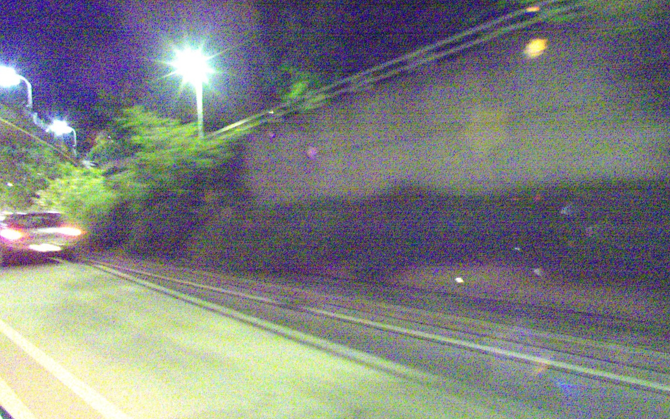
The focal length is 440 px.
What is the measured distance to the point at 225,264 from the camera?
956 cm

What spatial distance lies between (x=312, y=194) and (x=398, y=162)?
2.45 m

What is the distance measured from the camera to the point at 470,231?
19.2 feet

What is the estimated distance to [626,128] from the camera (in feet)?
18.3

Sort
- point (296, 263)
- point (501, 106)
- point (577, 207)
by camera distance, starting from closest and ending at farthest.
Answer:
point (577, 207) → point (501, 106) → point (296, 263)

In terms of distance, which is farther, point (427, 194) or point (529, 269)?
point (427, 194)

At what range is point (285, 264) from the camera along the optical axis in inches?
327

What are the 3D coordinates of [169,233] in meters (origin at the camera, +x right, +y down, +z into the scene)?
(-4.23, 0.60, 11.48)

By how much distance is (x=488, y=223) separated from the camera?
19.0 ft

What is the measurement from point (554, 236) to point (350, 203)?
397 centimetres

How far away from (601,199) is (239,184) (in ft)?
29.9

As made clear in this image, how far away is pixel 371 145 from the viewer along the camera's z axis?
8619 millimetres

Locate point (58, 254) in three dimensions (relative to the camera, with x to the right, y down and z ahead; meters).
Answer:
(-6.59, 1.03, 10.83)

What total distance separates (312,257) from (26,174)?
71.3 feet

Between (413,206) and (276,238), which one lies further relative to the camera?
(276,238)

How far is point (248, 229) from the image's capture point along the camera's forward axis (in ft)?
30.6

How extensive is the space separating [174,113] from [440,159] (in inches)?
1375

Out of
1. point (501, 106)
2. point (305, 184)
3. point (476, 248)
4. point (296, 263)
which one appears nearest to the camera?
point (476, 248)

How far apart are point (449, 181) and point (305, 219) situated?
108 inches

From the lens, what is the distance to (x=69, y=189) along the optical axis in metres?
19.0

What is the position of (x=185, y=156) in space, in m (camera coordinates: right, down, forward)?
(-4.28, -1.46, 12.79)

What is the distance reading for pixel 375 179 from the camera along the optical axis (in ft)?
28.0

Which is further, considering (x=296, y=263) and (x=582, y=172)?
(x=296, y=263)
